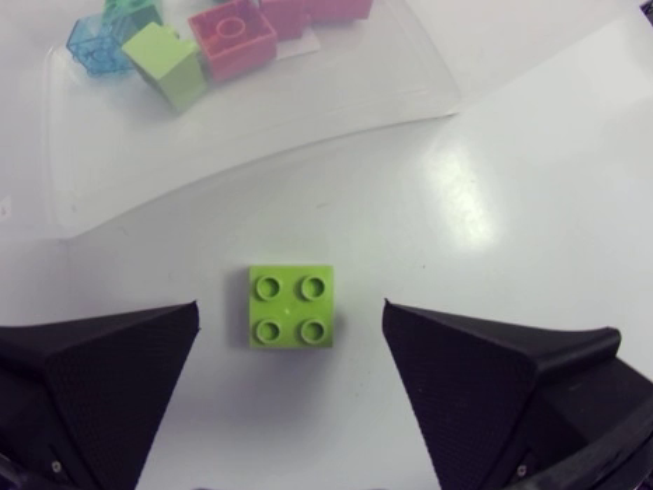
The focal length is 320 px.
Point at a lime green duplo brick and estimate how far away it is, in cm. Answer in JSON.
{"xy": [292, 289], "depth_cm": 11.3}
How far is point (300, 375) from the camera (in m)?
0.13
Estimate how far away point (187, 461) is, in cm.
12.4
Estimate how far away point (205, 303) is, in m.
0.13
